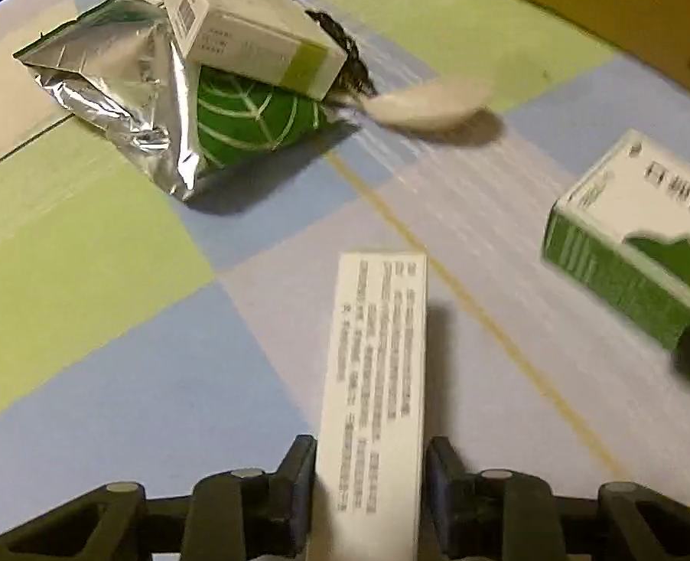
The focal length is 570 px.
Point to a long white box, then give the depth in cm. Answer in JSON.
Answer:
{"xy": [378, 389], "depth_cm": 13.7}

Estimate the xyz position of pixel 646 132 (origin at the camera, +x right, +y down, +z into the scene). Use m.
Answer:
(0.139, -0.071, 0.234)

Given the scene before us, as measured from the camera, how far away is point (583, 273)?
0.619 ft

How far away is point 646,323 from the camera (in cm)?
17.6

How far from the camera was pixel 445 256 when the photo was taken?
0.693 ft

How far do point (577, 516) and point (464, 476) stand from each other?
2.7cm

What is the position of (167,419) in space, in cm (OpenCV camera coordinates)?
(-6.3, 4.8, 19.0)

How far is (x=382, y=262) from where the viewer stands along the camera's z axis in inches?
6.23

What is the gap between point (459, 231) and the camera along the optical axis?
0.217 m

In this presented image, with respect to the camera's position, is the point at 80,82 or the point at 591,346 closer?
the point at 591,346

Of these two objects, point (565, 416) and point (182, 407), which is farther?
point (182, 407)

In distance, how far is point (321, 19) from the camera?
29.6cm

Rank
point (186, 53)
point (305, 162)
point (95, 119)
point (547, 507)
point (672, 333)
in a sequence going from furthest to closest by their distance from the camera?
point (95, 119) → point (305, 162) → point (186, 53) → point (672, 333) → point (547, 507)

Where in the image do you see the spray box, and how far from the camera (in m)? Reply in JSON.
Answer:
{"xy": [688, 251], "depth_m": 0.162}

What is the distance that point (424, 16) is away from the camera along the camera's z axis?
30.4cm

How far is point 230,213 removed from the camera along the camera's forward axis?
0.782ft

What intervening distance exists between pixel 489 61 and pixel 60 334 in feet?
0.793

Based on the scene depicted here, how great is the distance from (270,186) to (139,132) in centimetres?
8.0

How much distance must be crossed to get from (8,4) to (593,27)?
49.2 cm
